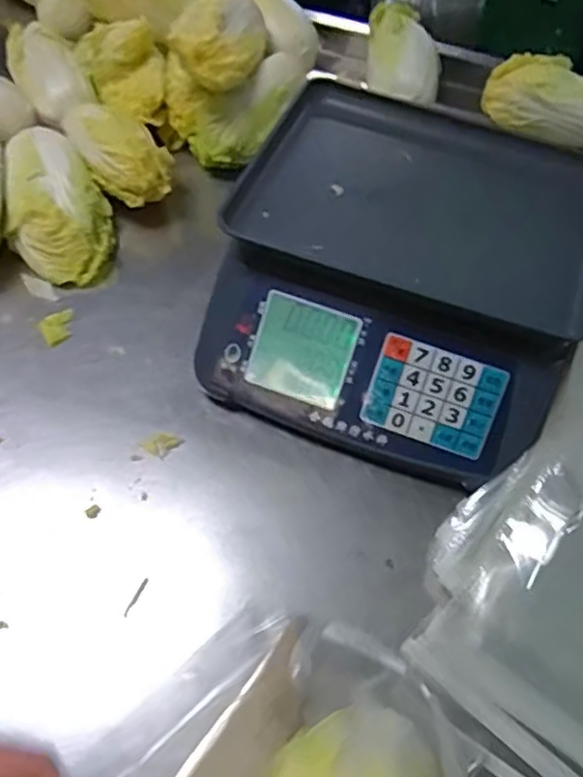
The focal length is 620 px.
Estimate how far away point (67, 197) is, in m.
0.645
